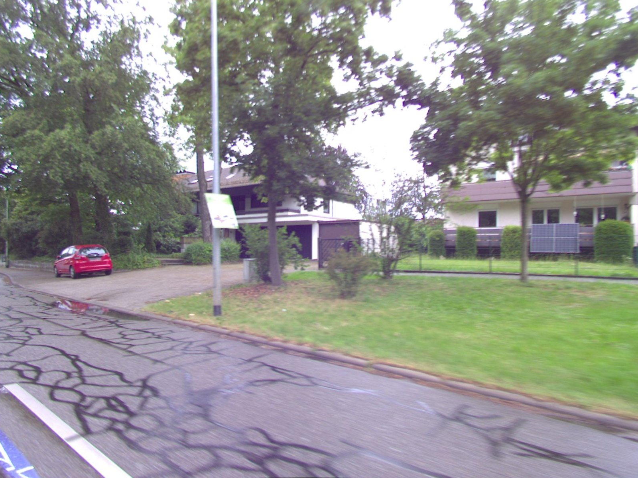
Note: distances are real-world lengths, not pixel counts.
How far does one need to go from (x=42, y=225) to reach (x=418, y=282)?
2483 cm

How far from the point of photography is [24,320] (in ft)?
27.1

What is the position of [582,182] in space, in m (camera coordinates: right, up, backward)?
(6.53, 1.36, -10.07)

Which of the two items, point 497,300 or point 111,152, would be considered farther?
point 111,152

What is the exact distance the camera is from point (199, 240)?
85.8ft

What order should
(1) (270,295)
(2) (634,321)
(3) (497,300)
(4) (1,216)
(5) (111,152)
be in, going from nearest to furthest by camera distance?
(2) (634,321), (3) (497,300), (1) (270,295), (5) (111,152), (4) (1,216)

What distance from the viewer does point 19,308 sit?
10083 mm

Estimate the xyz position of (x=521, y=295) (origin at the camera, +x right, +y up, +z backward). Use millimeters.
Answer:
(4605, -1259, -9180)

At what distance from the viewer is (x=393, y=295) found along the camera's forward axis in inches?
389

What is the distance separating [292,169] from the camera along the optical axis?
32.3 feet

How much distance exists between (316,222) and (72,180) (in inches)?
522

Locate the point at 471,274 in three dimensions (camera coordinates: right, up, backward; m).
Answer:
(5.38, -1.21, -14.23)

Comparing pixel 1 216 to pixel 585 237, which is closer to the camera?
pixel 585 237

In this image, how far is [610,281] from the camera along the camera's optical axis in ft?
35.6

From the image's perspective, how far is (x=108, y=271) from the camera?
18779 mm

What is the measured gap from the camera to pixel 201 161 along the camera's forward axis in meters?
24.7

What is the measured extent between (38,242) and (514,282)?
3099 cm

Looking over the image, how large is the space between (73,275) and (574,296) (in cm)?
1897

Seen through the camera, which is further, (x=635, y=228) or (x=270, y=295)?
(x=635, y=228)

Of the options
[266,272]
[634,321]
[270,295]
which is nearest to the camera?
[634,321]

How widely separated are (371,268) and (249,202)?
1093 inches

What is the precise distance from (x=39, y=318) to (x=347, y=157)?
843 cm

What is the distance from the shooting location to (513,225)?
23465mm
